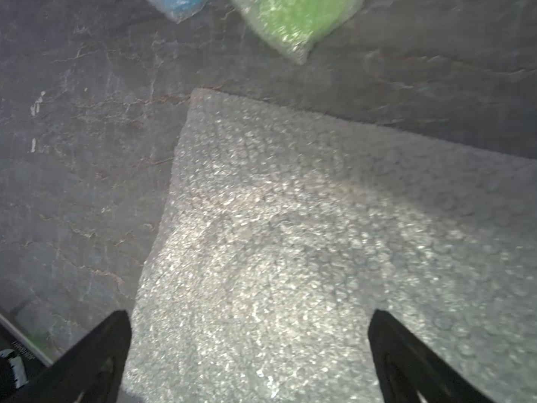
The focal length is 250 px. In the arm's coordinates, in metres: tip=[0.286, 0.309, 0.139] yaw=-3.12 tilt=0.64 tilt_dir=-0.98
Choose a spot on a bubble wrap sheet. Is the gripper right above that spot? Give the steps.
Bubble wrap sheet: pixel (315, 257)
Going straight down, the gripper lands at: (305, 258)
Offset right in the picture ≈ 0.008 m
Offset up in the picture ≈ 0.002 m
Picture right, in the arm's axes = (cos(yaw), sin(yaw)) = (cos(-3.12), sin(-3.12)) = (-1.000, -0.022)
Picture up, in the arm's axes = (-sin(yaw), cos(yaw)) = (0.022, -1.000)
Move = offset right * picture right + offset up * picture up = 0.008 * (-1.000, -0.022) + 0.002 * (0.022, -1.000) = (-0.008, -0.002) m
Goal = tip + move = (0.286, 0.309) + (-0.008, -0.002) = (0.278, 0.307) m
Distance to move = sqrt((-0.008)^2 + (-0.002)^2) = 0.008 m
Lined up (within 0.02 m)? 0.008 < 0.02, so yes
